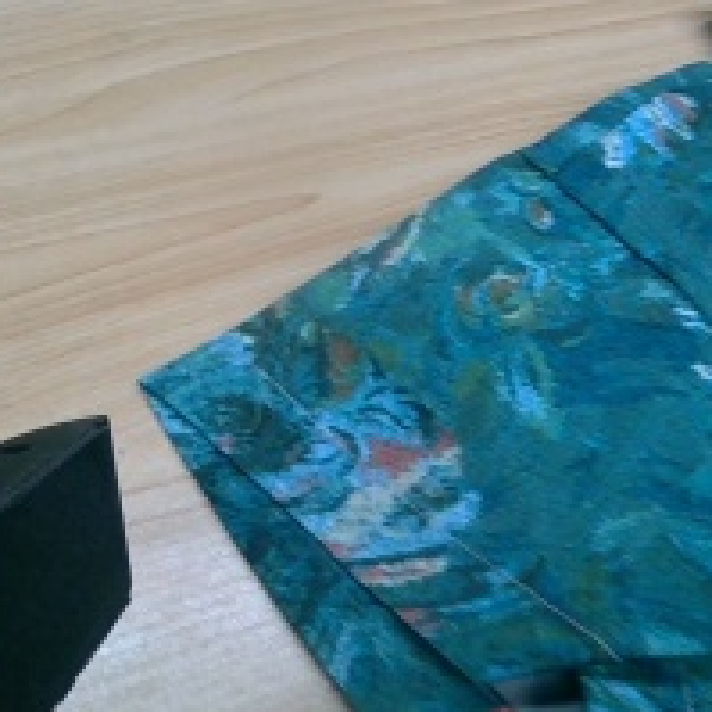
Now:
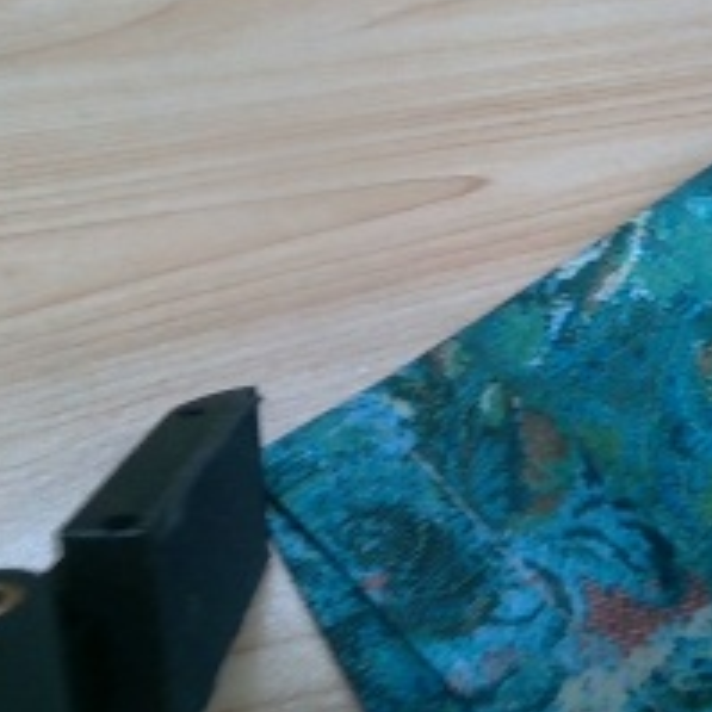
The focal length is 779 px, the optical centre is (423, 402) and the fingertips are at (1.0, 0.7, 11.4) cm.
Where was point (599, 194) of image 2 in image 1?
[400, 199]
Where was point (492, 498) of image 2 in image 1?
[306, 389]
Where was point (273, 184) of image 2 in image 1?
[166, 209]
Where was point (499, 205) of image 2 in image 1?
[326, 212]
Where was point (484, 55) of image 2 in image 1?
[321, 112]
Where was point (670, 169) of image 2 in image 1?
[453, 178]
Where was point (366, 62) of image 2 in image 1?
[234, 124]
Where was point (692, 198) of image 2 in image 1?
[457, 193]
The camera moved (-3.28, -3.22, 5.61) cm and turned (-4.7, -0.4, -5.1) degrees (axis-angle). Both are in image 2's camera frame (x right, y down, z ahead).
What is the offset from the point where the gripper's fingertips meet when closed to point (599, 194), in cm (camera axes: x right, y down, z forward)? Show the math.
Match in image 1: (400, 199)
Lens distortion: small
Corrected for the turn = (400, 199) rotated by (4.7, 0.4, 5.1) degrees = (426, 128)
Disparity in x = 426 - 599 = -173 px
Pixels from centre = 426 - 423 = 3 px
Depth = (focal length * move right - pixels from centre * move ahead) / disparity = (779 * (-3.28) - 3 * 5.61) / (-173) = (-2555.12 - 16.83) / (-173) = -2571.95 / (-173) = 14.9 cm
Right of the camera = (x - centre x) * depth / focal length = (599 - 423) * 14.9 / 779 = 3.4 cm
Down from the camera = (y - centre y) * depth / focal length = (194 - 402) * 14.9 / 779 = -4.0 cm
From the fingertips = (right, down, depth) - fingertips = (3.4, -4.0, 14.9) - (1.0, 0.7, 11.4) = (2.4, -4.7, 3.5) cm
Between the fingers? no
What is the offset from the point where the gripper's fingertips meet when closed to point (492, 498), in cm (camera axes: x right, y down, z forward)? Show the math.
Match in image 1: (306, 389)
Lens distortion: small
Corrected for the turn = (306, 389) rotated by (4.7, 0.4, 5.1) degrees = (315, 315)
Disparity in y = 315 - 498 = -183 px
Pixels from centre = 315 - 402 = -87 px
Depth = (focal length * move down - pixels from centre * move ahead) / disparity = (779 * (-3.22) - (-87) * 5.61) / (-183) = (-2508.38 - (-488.07)) / (-183) = -2020.31 / (-183) = 11.0 cm
Right of the camera = (x - centre x) * depth / focal length = (492 - 423) * 11.0 / 779 = 1.0 cm
Down from the camera = (y - centre y) * depth / focal length = (498 - 402) * 11.0 / 779 = 1.4 cm
From the fingertips = (right, down, depth) - fingertips = (1.0, 1.4, 11.0) - (1.0, 0.7, 11.4) = (0.0, 0.7, -0.4) cm
Between the fingers? yes
